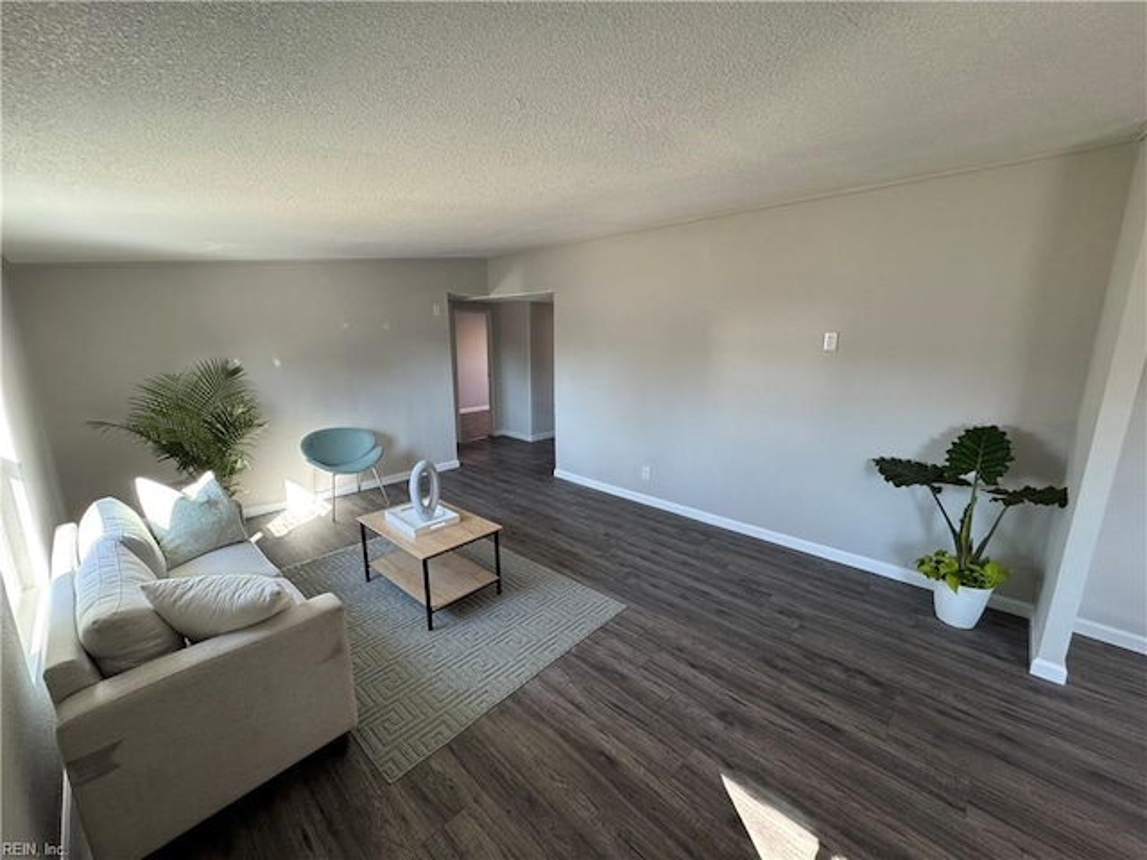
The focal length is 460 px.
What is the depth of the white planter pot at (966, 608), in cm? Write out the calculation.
Edges: (932, 592), (993, 592)
Actual size ≈ 33.8 cm
Size in the image = 993 - 932 = 61 px
Depth = focal length * actual size / size in the image = 460 * 33.8 / 61 = 254.9 cm
